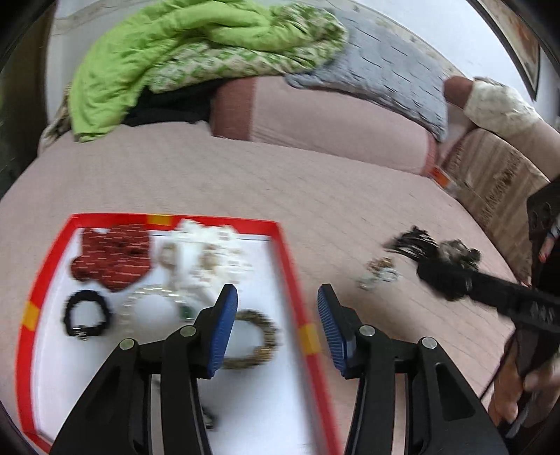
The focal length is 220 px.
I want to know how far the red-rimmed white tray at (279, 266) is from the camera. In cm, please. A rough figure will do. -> That's 23 cm.
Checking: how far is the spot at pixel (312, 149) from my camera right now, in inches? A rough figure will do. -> Around 22 in.
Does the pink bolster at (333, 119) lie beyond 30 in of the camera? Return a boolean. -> false
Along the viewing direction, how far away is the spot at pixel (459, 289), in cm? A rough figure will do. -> 9 cm from the camera.
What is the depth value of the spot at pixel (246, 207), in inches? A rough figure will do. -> Approximately 12 in.
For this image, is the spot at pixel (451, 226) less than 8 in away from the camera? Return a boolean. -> false
